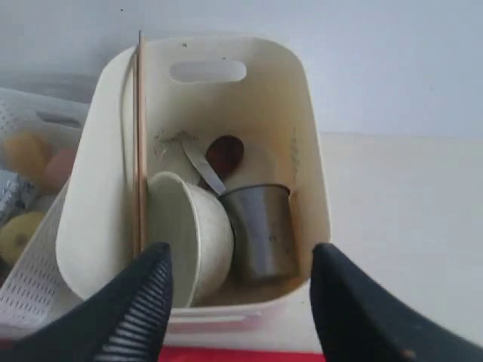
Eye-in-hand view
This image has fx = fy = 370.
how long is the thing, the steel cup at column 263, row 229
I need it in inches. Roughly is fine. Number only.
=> 3
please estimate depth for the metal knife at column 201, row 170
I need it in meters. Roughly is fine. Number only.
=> 0.42
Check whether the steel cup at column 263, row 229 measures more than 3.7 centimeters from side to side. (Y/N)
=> Y.
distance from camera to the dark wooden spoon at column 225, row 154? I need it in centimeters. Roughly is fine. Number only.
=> 41
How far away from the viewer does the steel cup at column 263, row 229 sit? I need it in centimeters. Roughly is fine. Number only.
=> 32
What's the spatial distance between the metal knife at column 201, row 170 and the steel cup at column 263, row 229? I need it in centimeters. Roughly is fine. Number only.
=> 13
